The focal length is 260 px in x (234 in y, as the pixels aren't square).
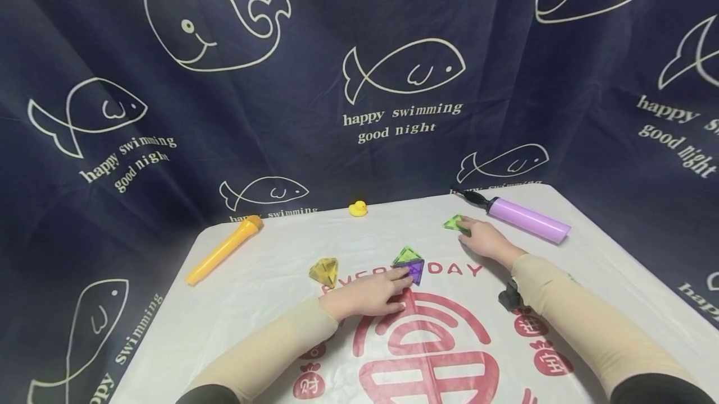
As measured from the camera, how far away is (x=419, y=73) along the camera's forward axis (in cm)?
51.0

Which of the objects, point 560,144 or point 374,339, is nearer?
point 374,339

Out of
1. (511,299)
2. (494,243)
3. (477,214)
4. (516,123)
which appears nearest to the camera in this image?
(511,299)

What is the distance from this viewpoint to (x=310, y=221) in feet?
2.41

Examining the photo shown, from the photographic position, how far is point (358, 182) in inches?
27.50

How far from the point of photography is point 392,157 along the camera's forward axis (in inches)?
25.84

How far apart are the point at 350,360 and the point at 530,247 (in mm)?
440

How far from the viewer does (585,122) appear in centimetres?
58.6

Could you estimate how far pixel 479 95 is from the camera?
1.783 feet

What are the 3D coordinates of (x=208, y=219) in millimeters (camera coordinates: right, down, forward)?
(-409, 57, 746)

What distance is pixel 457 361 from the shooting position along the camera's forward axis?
426mm

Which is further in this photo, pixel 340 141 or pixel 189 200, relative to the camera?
pixel 189 200

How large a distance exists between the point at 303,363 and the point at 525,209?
0.58 m

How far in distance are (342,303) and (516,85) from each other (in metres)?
0.57

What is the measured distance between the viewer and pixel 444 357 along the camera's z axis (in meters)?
0.43

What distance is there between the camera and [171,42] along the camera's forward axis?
446 mm

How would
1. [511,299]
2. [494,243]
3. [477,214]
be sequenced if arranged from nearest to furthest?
[511,299], [494,243], [477,214]

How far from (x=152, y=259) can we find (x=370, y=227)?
51.4 cm

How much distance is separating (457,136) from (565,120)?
0.774ft

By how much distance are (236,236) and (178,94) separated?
1.227 ft

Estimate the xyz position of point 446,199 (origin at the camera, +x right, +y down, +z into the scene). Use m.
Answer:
(0.255, -0.006, 0.721)

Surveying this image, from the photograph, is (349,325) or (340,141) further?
(340,141)

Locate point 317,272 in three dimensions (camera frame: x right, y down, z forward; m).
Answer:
(-0.078, 0.169, 0.567)
